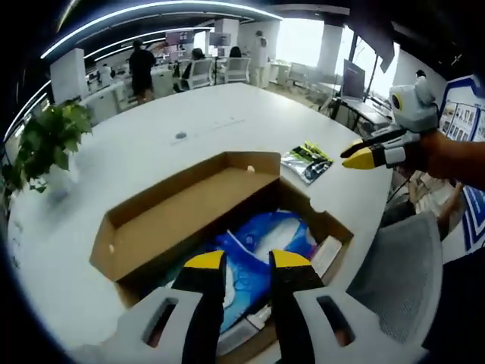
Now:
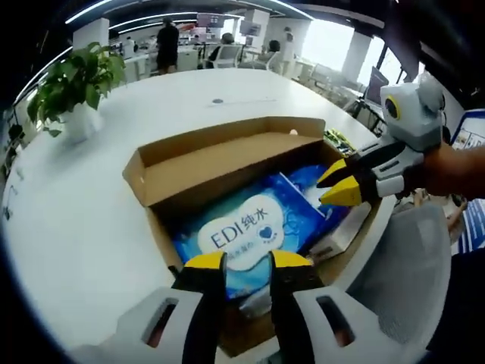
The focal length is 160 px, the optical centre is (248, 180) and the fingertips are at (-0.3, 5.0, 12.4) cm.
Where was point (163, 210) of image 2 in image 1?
[131, 278]
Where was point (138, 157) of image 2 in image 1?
[106, 223]
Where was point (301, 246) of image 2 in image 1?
[252, 301]
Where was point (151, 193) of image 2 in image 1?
[119, 266]
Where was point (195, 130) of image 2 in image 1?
[154, 185]
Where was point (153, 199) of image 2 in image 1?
[120, 274]
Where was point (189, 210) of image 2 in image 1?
[156, 269]
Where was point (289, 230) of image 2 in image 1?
[241, 287]
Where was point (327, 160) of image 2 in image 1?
[287, 199]
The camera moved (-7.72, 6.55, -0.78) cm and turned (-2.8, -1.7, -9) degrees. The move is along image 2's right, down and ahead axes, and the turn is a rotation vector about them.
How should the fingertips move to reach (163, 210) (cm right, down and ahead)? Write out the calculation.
Match in image 1: (131, 278)
Lens distortion: too large to triangulate
Depth ≈ 14.5 cm
Right of the camera ≈ -8.7 cm
Down from the camera ≈ 3.0 cm
From the fingertips = (right, down, depth) - fingertips = (-8.7, 3.0, 14.5) - (-0.3, 5.0, 12.4) = (-8.4, -2.0, 2.1) cm
Between the fingers? no
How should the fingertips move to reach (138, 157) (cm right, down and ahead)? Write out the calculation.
Match in image 1: (106, 223)
Lens distortion: too large to triangulate
Depth ≈ 20.9 cm
Right of the camera ≈ -17.5 cm
Down from the camera ≈ -3.7 cm
From the fingertips = (right, down, depth) - fingertips = (-17.5, -3.7, 20.9) - (-0.3, 5.0, 12.4) = (-17.2, -8.7, 8.5) cm
Between the fingers? no
